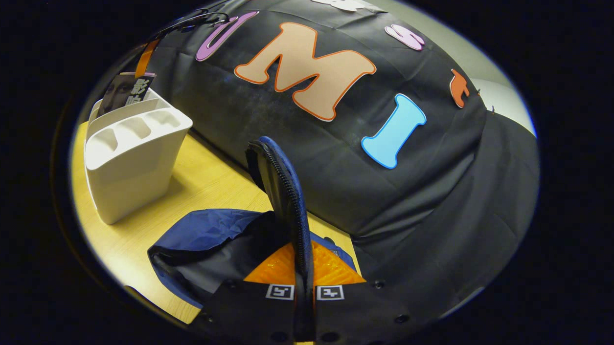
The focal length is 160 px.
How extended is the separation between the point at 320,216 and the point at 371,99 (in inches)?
20.44

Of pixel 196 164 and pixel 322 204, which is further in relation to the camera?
pixel 322 204

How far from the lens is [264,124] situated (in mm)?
466

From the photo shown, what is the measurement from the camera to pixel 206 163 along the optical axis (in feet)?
1.447

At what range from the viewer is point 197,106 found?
436 millimetres

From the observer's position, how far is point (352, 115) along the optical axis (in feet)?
1.459

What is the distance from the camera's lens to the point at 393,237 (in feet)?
2.016

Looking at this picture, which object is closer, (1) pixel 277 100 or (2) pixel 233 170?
(1) pixel 277 100

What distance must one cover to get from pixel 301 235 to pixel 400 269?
0.796 meters

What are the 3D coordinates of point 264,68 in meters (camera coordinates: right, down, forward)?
(-0.128, -0.359, 0.363)

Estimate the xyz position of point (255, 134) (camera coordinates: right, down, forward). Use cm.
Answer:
(-17.0, -14.4, 48.1)

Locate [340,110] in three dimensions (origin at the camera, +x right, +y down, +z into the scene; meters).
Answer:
(0.104, -0.218, 0.439)

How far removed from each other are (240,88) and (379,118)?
1.535ft

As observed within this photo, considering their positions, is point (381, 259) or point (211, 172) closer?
point (211, 172)

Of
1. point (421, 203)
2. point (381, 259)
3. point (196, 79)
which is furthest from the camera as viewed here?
point (381, 259)

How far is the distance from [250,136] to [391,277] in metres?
0.957

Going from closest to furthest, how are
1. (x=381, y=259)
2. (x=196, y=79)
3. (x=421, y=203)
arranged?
(x=196, y=79), (x=421, y=203), (x=381, y=259)

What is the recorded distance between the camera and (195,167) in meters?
0.389

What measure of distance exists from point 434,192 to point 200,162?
3.057ft

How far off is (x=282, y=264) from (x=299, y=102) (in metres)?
0.463

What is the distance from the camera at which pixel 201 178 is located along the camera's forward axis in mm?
376

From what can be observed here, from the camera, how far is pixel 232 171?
51.5cm

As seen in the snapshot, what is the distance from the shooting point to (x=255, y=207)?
1.453 ft
